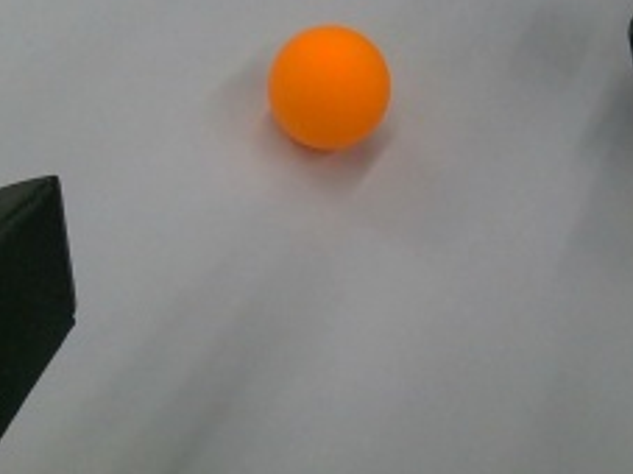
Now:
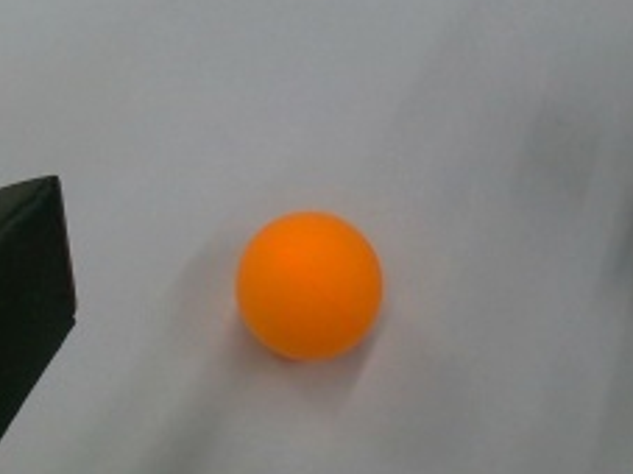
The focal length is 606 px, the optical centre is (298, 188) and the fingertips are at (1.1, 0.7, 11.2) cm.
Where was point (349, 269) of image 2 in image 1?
[365, 73]
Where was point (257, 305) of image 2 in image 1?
[286, 100]
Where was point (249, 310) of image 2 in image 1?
[279, 105]
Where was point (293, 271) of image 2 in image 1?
[319, 65]
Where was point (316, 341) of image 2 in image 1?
[334, 128]
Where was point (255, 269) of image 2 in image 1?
[285, 69]
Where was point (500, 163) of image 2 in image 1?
[501, 41]
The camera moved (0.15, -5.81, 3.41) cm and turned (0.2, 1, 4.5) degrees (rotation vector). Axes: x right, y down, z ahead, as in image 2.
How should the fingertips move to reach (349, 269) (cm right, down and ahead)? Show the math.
In image 1: (365, 73)
Lens distortion: small
With the camera's turn undone = (365, 73) rotated by (-0.2, -1, -4.5) degrees = (345, 71)
Parallax in y = 71 - 269 = -198 px
Pixels from centre = 71 - 188 = -117 px
Depth = (focal length * move down - pixels from centre * move ahead) / parallax = (606 * (-5.81) - (-117) * 3.41) / (-198) = (-3520.86 - (-398.97)) / (-198) = -3121.89 / (-198) = 15.8 cm
Right of the camera = (x - centre x) * depth / focal length = (349 - 298) * 15.8 / 606 = 1.3 cm
Down from the camera = (y - centre y) * depth / focal length = (269 - 188) * 15.8 / 606 = 2.1 cm
Offset = (right, down, depth) - fingertips = (1.3, 2.1, 15.8) - (1.1, 0.7, 11.2) = (0.2, 1.4, 4.6) cm
Would closing now pinch that exact spot? no
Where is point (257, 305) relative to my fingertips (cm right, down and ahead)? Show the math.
In image 1: (286, 100)
Lens distortion: small
With the camera's turn undone = (286, 100) rotated by (-0.2, -1, -4.5) degrees = (269, 104)
Parallax in y = 104 - 305 = -201 px
Pixels from centre = 104 - 188 = -84 px
Depth = (focal length * move down - pixels from centre * move ahead) / parallax = (606 * (-5.81) - (-84) * 3.41) / (-201) = (-3520.86 - (-286.44)) / (-201) = -3234.42 / (-201) = 16.1 cm
Right of the camera = (x - centre x) * depth / focal length = (257 - 298) * 16.1 / 606 = -1.1 cm
Down from the camera = (y - centre y) * depth / focal length = (305 - 188) * 16.1 / 606 = 3.1 cm
Offset = (right, down, depth) - fingertips = (-1.1, 3.1, 16.1) - (1.1, 0.7, 11.2) = (-2.2, 2.4, 4.9) cm
Would closing now pinch that exact spot? no
